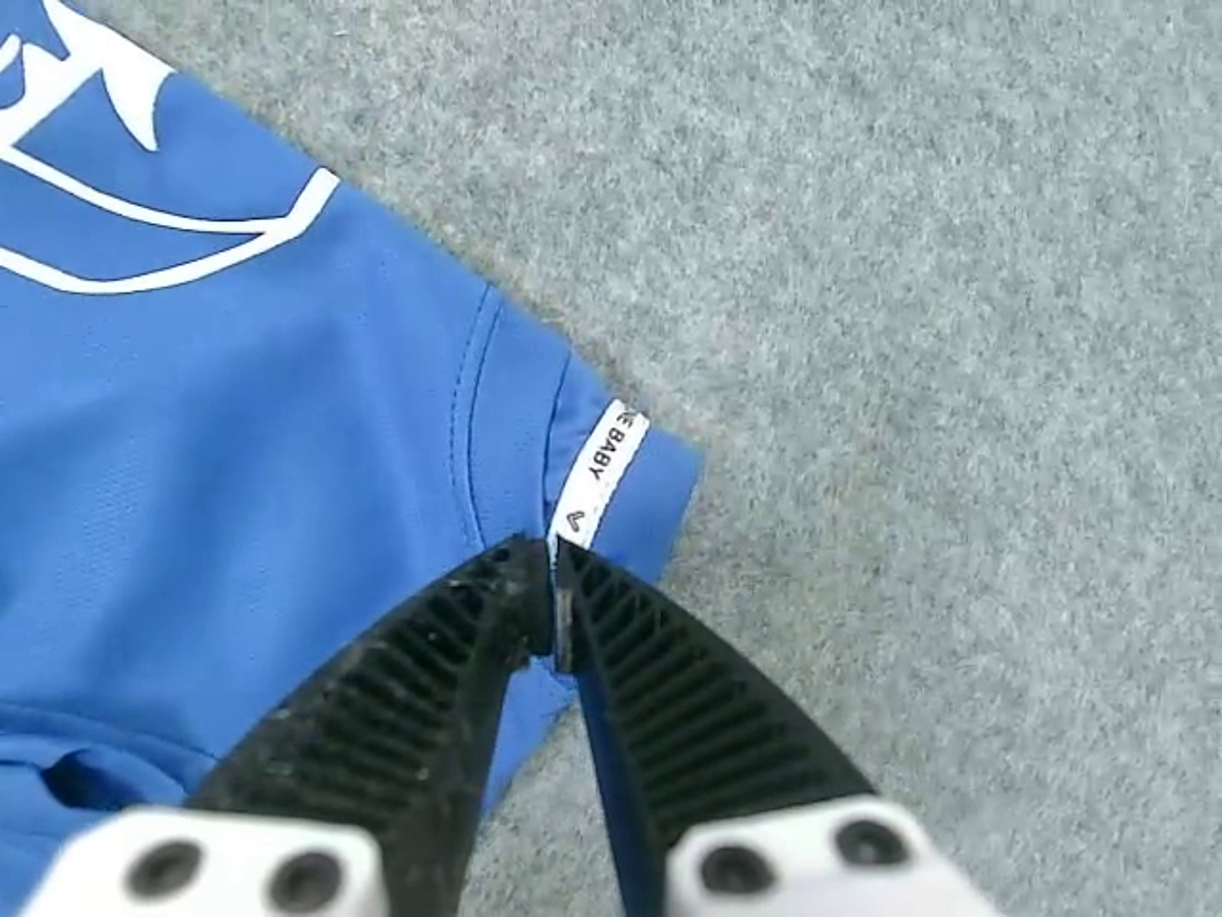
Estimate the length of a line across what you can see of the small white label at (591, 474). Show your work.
Physical span ≈ 1.1 cm
Edges: (574, 466), (617, 487)
Apparent span = √((617 − 574)² + (487 − 466)²) = 48 px
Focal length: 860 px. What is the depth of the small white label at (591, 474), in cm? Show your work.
Depth = focal length × physical span ÷ apparent span = 860 × 1.1 ÷ 48 = 19.7 cm
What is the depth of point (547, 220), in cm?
23.3
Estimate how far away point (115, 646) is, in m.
0.184
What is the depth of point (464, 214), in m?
0.226
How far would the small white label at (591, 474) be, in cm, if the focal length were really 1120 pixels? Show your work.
Depth = focal length × physical span ÷ apparent span = 1120 × 1.1 ÷ 48 = 25.7 cm
